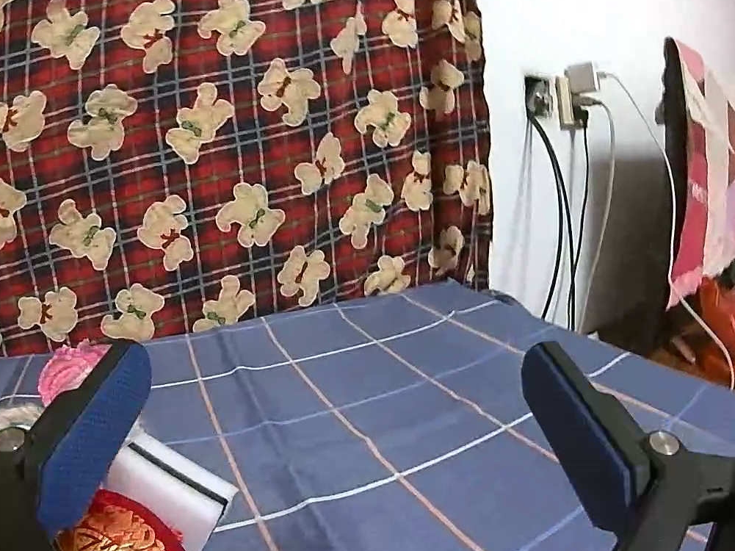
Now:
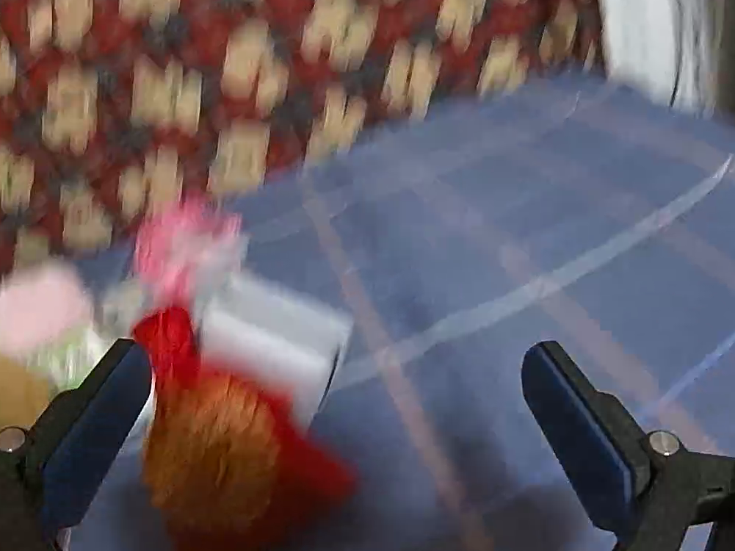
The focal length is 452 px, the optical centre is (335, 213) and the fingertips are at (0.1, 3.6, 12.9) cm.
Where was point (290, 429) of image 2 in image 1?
out of view
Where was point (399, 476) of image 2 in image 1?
out of view
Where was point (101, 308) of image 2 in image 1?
out of view
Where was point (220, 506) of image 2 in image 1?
out of view
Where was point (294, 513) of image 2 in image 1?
out of view
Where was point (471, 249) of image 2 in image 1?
[341, 428]
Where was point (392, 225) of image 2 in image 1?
[271, 397]
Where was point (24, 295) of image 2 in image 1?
out of view
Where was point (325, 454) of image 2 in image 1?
out of view
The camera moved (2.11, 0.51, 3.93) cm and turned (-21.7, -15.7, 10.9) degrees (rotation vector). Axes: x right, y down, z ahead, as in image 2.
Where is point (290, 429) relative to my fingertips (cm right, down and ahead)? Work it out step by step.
Match in image 1: out of view, so can't triangulate
Depth by eye ≈ 14.8 cm
Right of the camera ≈ -1.6 cm
Down from the camera ≈ 7.7 cm
From the fingertips = (right, down, depth) − fingertips = (-1.6, 7.7, 14.8) − (0.1, 3.6, 12.9) = (-1.7, 4.1, 1.9) cm
Between the fingers? no
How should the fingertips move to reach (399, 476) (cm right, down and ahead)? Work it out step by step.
Match in image 1: out of view, so can't triangulate
Depth by eye ≈ 15.7 cm
Right of the camera ≈ 2.6 cm
Down from the camera ≈ 10.4 cm
From the fingertips = (right, down, depth) − fingertips = (2.6, 10.4, 15.7) − (0.1, 3.6, 12.9) = (2.5, 6.8, 2.8) cm
Between the fingers? no
